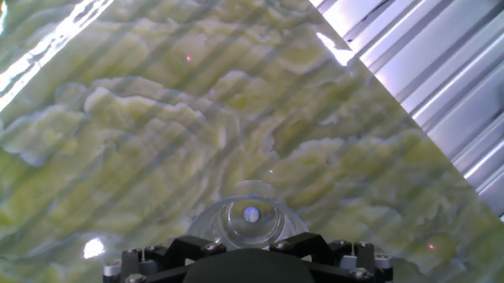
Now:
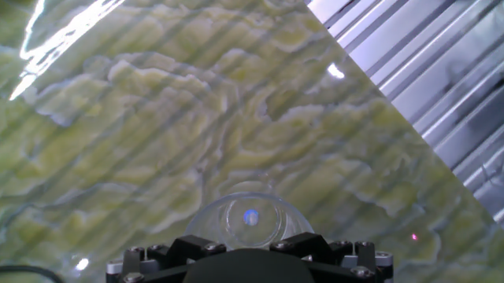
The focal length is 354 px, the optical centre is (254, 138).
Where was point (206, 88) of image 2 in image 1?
[201, 119]
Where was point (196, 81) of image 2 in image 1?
[188, 110]
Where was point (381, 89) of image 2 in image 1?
[414, 118]
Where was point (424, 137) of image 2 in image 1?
[466, 177]
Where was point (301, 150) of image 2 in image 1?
[315, 193]
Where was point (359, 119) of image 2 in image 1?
[387, 155]
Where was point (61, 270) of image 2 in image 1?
out of view
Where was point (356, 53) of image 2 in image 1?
[383, 73]
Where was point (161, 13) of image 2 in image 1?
[145, 29]
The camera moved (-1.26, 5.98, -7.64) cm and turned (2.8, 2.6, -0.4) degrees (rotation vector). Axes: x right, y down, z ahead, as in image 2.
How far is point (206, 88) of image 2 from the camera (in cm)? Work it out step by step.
In image 1: (201, 119)
Lens distortion: small
With the camera's turn undone = (201, 119) rotated by (-2.8, -2.6, 0.4) degrees = (185, 136)
Shift in y = 136 − 88 = 48 px
Pixels from centre = 136 − 138 = -2 px
Depth = (focal length × move down − pixels from centre × move ahead) / shift = (354 × 5.98 − (-2) × (-7.64)) / 48 = (2116.92 − 15.28) / 48 = 2101.64 / 48 = 43.8 cm
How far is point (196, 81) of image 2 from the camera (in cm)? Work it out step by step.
In image 1: (188, 110)
Lens distortion: small
With the camera's turn undone = (188, 110) rotated by (-2.8, -2.6, 0.4) degrees = (172, 127)
Shift in y = 127 − 81 = 46 px
Pixels from centre = 127 − 138 = -11 px
Depth = (focal length × move down − pixels from centre × move ahead) / shift = (354 × 5.98 − (-11) × (-7.64)) / 46 = (2116.92 − 84.04) / 46 = 2032.88 / 46 = 44.2 cm
